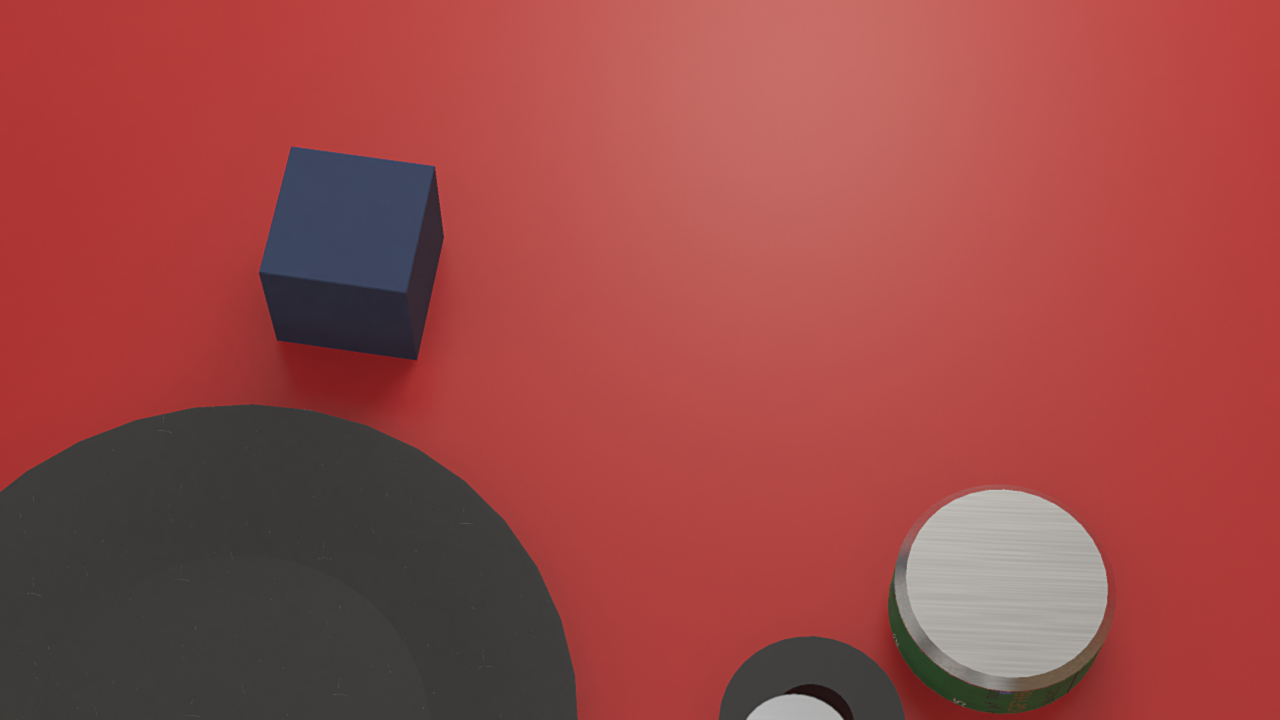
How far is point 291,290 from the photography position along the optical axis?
3.211 feet

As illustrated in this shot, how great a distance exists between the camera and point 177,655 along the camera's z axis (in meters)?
0.956

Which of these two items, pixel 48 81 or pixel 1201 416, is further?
pixel 48 81

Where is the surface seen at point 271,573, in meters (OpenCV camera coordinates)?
(-0.146, 0.084, 0.971)

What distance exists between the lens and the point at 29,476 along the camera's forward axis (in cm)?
96.7

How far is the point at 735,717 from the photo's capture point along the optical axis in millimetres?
930

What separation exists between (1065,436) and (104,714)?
0.399 metres

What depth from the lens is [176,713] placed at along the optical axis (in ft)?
3.100

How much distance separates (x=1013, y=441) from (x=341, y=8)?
0.356 meters

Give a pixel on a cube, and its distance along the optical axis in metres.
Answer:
(353, 253), 0.973 metres

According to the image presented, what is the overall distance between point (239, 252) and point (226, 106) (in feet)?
0.242

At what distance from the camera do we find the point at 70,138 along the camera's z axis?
106.6cm

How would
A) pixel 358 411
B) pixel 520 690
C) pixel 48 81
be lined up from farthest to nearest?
pixel 48 81, pixel 358 411, pixel 520 690

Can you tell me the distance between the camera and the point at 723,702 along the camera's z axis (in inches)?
36.74

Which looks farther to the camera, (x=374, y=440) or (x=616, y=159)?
(x=616, y=159)

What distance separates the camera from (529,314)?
1029 mm

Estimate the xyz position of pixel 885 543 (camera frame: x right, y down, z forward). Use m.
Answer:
(0.098, 0.073, 0.984)

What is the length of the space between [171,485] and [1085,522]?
360 mm
